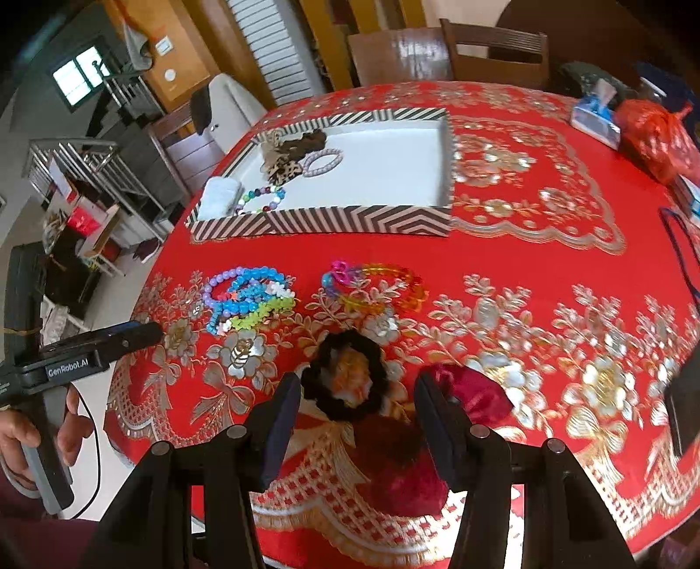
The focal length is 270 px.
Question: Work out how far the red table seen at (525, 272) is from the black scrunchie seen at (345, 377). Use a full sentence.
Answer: A straight line from the red table seen at (525, 272) to the black scrunchie seen at (345, 377) would be 172 millimetres long.

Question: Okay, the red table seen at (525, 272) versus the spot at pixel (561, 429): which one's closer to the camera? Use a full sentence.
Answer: Looking at the red table seen at (525, 272) and the spot at pixel (561, 429), what sits nearer the lens is the spot at pixel (561, 429).

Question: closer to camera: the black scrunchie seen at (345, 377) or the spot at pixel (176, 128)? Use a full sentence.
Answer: In the comparison between the black scrunchie seen at (345, 377) and the spot at pixel (176, 128), the closer to the camera is the black scrunchie seen at (345, 377).

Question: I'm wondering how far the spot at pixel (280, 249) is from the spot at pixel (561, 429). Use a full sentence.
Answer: As the crow flies, the spot at pixel (561, 429) to the spot at pixel (280, 249) is 301 millimetres.

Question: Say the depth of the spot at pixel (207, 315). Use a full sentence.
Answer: The range from the camera to the spot at pixel (207, 315) is 259 millimetres.

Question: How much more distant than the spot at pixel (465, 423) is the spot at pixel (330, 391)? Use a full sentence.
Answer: The front-to-back separation from the spot at pixel (465, 423) back to the spot at pixel (330, 391) is 110 millimetres.

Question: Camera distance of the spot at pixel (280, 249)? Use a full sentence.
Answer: The spot at pixel (280, 249) has a depth from the camera of 273 millimetres.

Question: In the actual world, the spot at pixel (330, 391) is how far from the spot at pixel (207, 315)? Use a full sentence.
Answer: A straight line from the spot at pixel (330, 391) to the spot at pixel (207, 315) would be 164 millimetres long.

